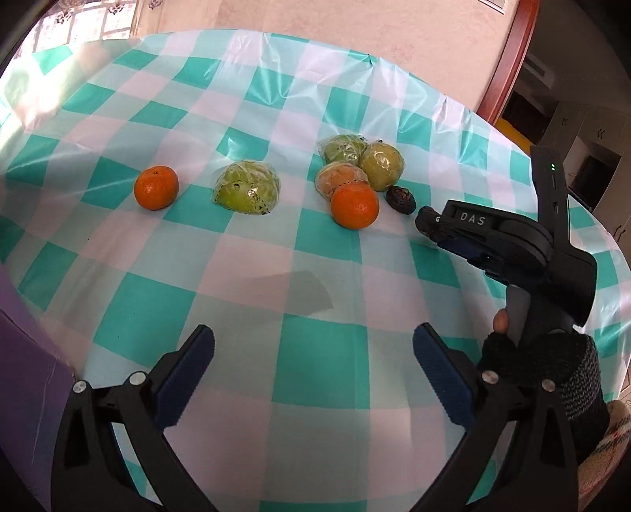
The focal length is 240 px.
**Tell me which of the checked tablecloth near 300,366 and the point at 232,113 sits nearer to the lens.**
the checked tablecloth near 300,366

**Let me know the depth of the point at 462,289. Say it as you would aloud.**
twenty-one centimetres

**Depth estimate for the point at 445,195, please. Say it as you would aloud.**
thirty centimetres

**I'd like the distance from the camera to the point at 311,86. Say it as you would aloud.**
twenty-seven centimetres

